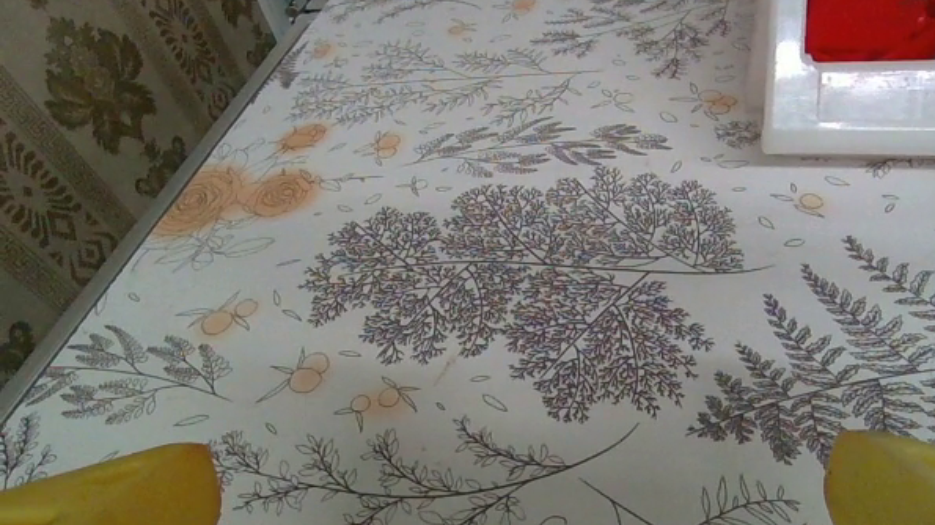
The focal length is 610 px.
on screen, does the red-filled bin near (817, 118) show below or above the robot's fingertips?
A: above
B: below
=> A
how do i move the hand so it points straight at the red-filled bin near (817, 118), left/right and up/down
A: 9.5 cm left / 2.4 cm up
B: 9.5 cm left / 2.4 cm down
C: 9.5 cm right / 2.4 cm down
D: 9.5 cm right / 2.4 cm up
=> D
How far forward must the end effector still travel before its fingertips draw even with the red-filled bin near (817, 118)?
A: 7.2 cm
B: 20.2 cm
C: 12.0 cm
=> C
